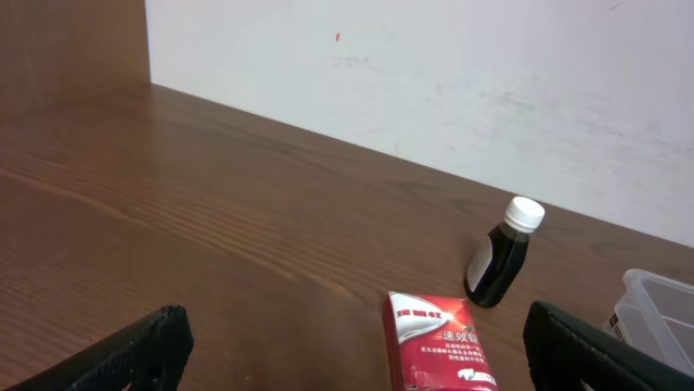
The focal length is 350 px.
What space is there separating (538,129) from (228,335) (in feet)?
1.66

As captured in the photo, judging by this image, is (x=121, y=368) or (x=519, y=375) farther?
(x=519, y=375)

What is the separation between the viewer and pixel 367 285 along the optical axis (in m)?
0.35

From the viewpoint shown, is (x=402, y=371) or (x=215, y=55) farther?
(x=215, y=55)

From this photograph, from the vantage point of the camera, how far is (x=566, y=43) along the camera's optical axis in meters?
0.47

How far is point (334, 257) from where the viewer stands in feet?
1.21

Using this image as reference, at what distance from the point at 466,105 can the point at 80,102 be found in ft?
2.00

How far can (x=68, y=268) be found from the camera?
29.1cm

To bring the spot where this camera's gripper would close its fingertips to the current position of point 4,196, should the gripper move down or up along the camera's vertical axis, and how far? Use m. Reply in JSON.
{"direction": "up", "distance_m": 0.034}

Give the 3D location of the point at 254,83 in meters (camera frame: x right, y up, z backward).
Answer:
(-0.170, 0.201, -0.624)

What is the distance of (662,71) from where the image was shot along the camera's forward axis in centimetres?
45.9

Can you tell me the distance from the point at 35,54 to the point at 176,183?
28.9cm

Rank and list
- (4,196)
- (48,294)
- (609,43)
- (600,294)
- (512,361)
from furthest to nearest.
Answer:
1. (609,43)
2. (600,294)
3. (4,196)
4. (512,361)
5. (48,294)

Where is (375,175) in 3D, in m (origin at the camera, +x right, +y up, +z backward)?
(0.040, 0.032, -0.545)

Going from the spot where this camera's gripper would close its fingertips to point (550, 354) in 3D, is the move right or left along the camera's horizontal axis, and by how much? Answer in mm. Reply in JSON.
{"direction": "right", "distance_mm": 46}

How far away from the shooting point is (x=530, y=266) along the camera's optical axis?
42.5 cm

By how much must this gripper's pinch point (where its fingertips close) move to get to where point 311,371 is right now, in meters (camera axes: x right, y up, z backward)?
(-0.027, -0.096, -0.164)

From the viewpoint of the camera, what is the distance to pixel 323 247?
380 mm

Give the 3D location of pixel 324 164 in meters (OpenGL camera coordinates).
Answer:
(-0.039, 0.049, -0.543)

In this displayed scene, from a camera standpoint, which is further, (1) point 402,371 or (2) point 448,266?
(2) point 448,266

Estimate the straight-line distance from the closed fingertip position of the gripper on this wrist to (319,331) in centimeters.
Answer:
21.2

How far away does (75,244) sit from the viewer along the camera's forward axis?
1.032ft

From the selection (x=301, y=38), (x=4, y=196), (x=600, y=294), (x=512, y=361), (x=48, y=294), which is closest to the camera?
(x=48, y=294)

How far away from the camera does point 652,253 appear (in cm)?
51.4

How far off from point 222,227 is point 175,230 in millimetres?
46

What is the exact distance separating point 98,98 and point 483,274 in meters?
0.64

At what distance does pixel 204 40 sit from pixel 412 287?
21.55 inches
